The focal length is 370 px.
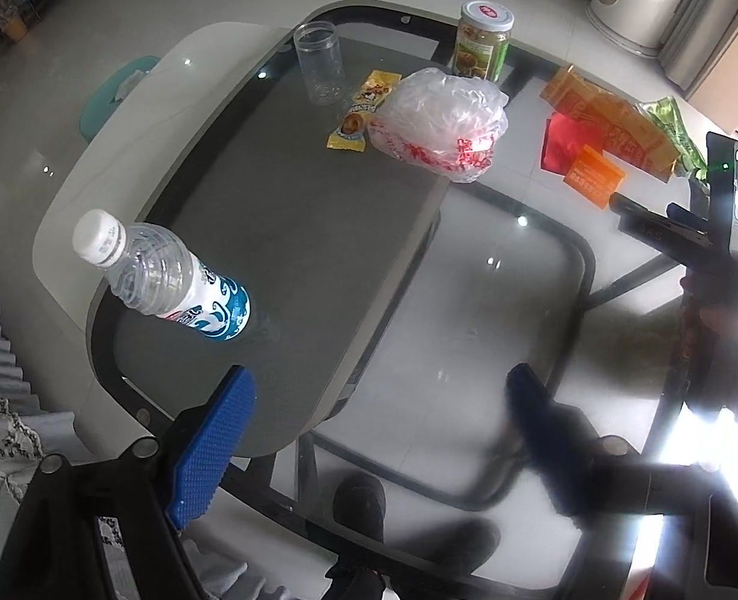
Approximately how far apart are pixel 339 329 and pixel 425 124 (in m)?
0.223

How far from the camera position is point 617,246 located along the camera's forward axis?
74.8 centimetres

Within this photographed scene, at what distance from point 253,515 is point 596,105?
97.9 cm

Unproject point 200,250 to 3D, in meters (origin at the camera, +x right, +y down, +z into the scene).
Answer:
(-0.205, -0.057, 0.414)

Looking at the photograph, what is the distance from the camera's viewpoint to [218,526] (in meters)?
0.702

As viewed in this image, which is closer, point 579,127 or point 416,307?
point 579,127

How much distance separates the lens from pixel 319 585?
0.661 meters

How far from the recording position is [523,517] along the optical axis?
2.110 feet

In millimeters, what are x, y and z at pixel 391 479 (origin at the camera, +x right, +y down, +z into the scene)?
(43, 367, 692)

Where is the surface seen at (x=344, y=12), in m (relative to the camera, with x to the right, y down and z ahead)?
(-0.045, -0.476, 0.478)

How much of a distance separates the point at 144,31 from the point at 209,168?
5.608 ft

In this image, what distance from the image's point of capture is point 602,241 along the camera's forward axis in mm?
749

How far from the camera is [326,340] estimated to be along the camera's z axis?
15.14 inches

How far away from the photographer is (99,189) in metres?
0.460

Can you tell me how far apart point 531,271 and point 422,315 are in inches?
10.36

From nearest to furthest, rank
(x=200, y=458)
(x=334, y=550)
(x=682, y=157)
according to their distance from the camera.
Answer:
(x=200, y=458) < (x=334, y=550) < (x=682, y=157)

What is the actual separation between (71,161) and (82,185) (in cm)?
102.4

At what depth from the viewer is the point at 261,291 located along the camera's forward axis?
1.310ft

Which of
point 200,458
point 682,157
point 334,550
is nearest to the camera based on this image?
point 200,458

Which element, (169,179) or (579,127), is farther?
(169,179)

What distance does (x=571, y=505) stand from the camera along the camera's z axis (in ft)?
0.227

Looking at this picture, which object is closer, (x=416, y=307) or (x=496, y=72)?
(x=496, y=72)

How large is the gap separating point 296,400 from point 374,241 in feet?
0.629
